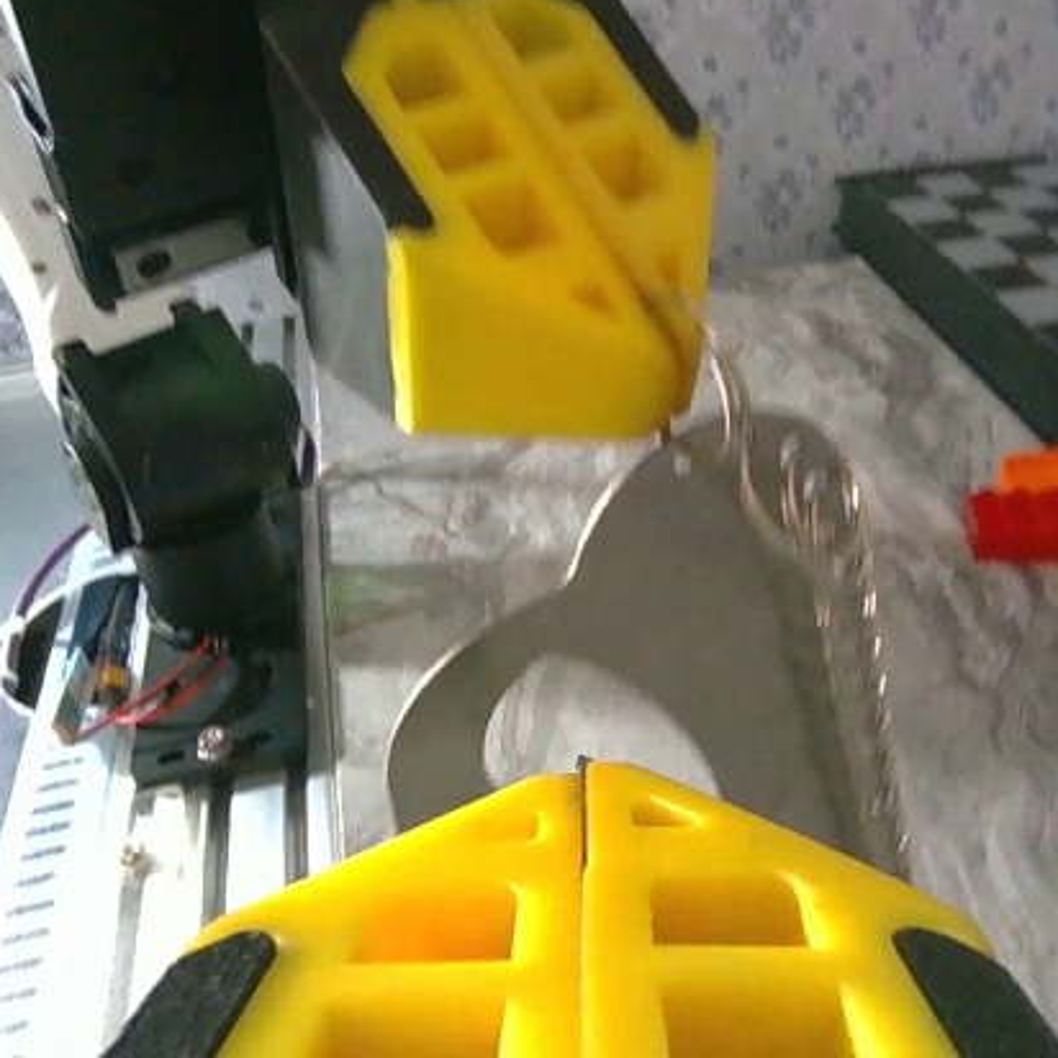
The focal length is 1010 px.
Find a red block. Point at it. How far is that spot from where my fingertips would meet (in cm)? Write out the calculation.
Where the fingertips would meet: pixel (582, 822), depth ≈ 9.3 cm
Red block: pixel (1056, 525), depth ≈ 46.9 cm
Forward = object depth - fingertip depth = 46.9 - 9.3 = 37.6 cm
Right of the fingertips ≈ 22.7 cm
Down from the fingertips ≈ 0.3 cm
Straight-line distance = √(forward² + right² + down²) = √(37.6² + 22.7² + 0.3²) = 43.9 cm
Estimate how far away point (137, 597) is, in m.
0.501
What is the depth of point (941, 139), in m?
0.793
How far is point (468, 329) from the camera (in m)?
0.124
